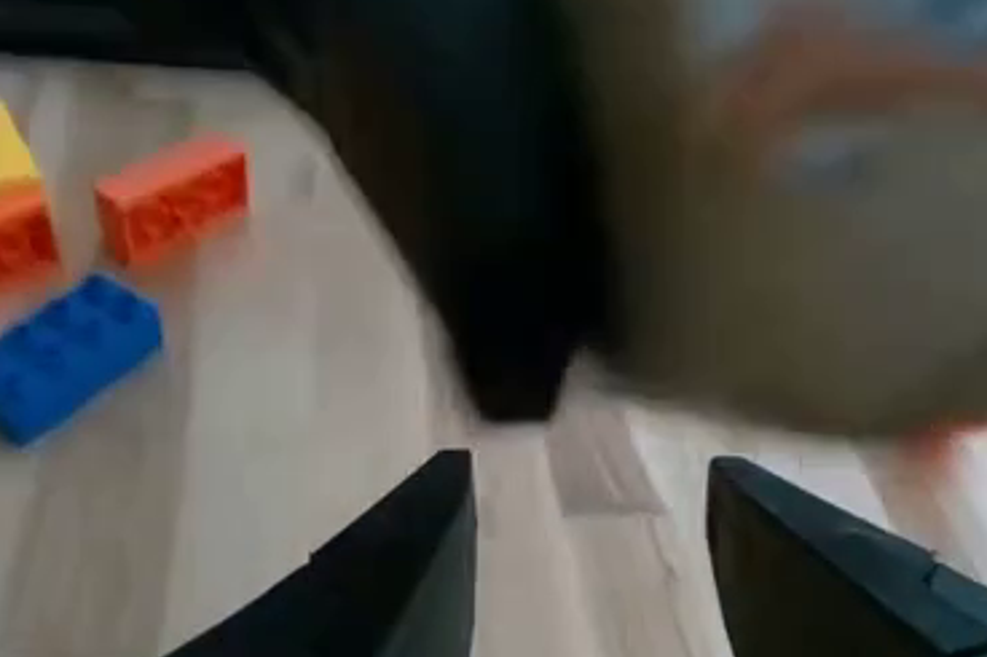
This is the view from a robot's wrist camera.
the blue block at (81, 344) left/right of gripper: Left
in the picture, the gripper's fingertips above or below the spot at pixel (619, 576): Above
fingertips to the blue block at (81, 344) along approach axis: 189 mm
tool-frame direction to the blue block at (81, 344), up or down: Down
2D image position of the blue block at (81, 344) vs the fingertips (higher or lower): Higher
